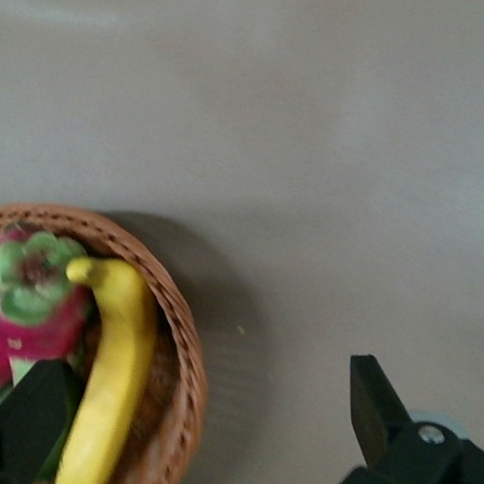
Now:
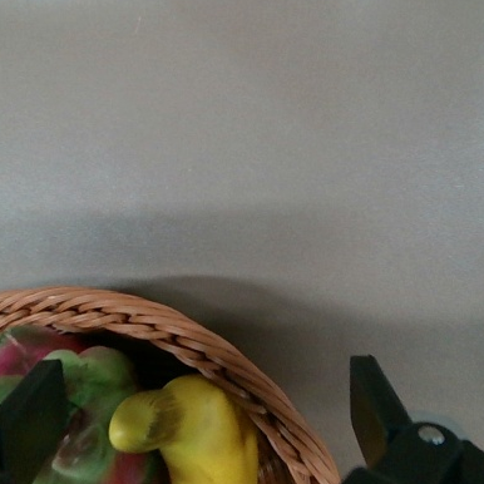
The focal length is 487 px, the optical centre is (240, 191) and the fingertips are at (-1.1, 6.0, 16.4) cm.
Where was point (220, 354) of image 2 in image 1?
[137, 249]
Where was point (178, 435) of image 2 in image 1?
[104, 283]
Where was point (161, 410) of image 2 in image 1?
[95, 267]
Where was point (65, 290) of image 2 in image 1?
[50, 205]
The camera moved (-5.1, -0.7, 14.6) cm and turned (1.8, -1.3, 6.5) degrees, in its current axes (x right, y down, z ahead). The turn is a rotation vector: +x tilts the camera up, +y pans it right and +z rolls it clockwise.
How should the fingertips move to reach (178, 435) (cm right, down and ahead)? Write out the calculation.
Match in image 1: (104, 283)
Lens distortion: small
Without the rotation = (104, 283) rotated by (-1.8, 1.3, -6.5) degrees = (127, 313)
Parallax in y = 313 − 435 = -122 px
Pixels from centre = 313 − 191 = 122 px
Depth = (focal length × move down − pixels from centre × move ahead) / parallax = (487 × (-0.7) − 122 × 14.6) / (-122) = (-340.9 − 1781.2) / (-122) = -2122.1 / (-122) = 17.4 cm
Right of the camera = (x − centre x) × depth / focal length = (178 − 240) × 17.4 / 487 = -2.2 cm
Down from the camera = (y − centre y) × depth / focal length = (435 − 191) × 17.4 / 487 = 8.7 cm
From the fingertips = (right, down, depth) − fingertips = (-2.2, 8.7, 17.4) − (-1.1, 6.0, 16.4) = (-1.1, 2.7, 1.0) cm
Would closing now pinch that exact spot? no
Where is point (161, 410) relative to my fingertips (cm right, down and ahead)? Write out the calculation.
Match in image 1: (95, 267)
Lens distortion: small
Without the rotation = (95, 267) rotated by (-1.8, 1.3, -6.5) degrees = (116, 298)
Parallax in y = 298 − 410 = -112 px
Pixels from centre = 298 − 191 = 107 px
Depth = (focal length × move down − pixels from centre × move ahead) / parallax = (487 × (-0.7) − 107 × 14.6) / (-112) = (-340.9 − 1562.2) / (-112) = -1903.1 / (-112) = 17.0 cm
Right of the camera = (x − centre x) × depth / focal length = (161 − 240) × 17.0 / 487 = -2.8 cm
Down from the camera = (y − centre y) × depth / focal length = (410 − 191) × 17.0 / 487 = 7.6 cm
From the fingertips = (right, down, depth) − fingertips = (-2.8, 7.6, 17.0) − (-1.1, 6.0, 16.4) = (-1.7, 1.6, 0.6) cm
Would closing now pinch that exact spot? maybe
